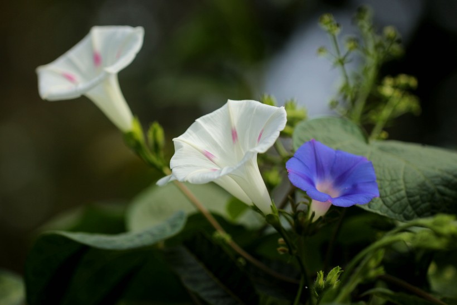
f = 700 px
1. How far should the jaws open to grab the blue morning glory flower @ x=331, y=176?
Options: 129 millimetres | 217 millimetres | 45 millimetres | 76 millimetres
45 millimetres
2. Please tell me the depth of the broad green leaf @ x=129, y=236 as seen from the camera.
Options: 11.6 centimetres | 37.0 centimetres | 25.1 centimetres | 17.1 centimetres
37.0 centimetres
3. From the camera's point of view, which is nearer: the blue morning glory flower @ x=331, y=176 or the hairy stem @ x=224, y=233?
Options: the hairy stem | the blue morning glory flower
the blue morning glory flower
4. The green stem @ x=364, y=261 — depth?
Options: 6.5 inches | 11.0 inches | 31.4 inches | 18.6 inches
11.0 inches
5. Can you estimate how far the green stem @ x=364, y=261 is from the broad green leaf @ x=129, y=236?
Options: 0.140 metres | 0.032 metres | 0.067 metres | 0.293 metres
0.140 metres
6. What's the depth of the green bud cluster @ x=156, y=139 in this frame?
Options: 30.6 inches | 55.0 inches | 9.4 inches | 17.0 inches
17.0 inches
